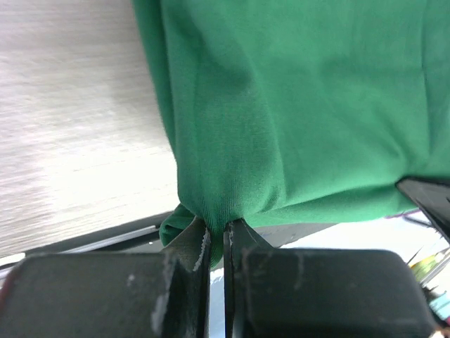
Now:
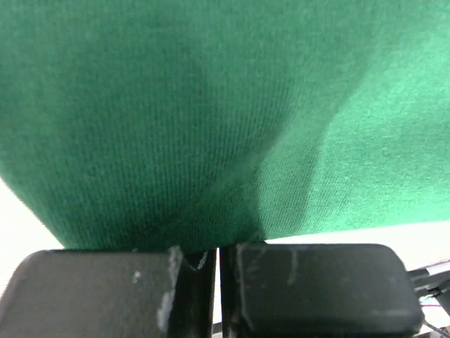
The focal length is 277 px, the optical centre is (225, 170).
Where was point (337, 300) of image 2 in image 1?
on the gripper
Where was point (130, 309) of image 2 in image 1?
on the gripper
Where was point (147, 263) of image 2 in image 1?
on the gripper
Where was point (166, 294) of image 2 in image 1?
on the gripper
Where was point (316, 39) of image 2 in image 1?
out of view
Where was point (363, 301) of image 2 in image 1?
on the gripper
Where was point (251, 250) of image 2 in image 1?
on the gripper
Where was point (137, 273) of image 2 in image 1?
on the gripper
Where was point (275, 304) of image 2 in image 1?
on the gripper
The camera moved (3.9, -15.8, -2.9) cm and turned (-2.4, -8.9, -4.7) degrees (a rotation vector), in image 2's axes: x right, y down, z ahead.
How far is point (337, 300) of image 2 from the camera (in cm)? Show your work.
In image 1: it moves with the camera, so can't triangulate
Estimated depth ≈ 3.0 cm
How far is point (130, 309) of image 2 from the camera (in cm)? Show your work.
In image 1: it moves with the camera, so can't triangulate
Estimated depth ≈ 3.0 cm
